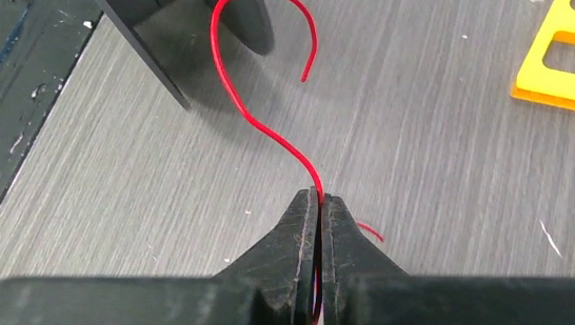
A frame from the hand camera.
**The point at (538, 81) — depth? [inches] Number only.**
11.9

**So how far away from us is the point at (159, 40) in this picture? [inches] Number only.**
14.6

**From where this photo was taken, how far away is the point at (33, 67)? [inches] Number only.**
14.8

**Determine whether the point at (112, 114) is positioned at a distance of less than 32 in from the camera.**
Yes.

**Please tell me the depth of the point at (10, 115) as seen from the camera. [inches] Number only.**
14.4

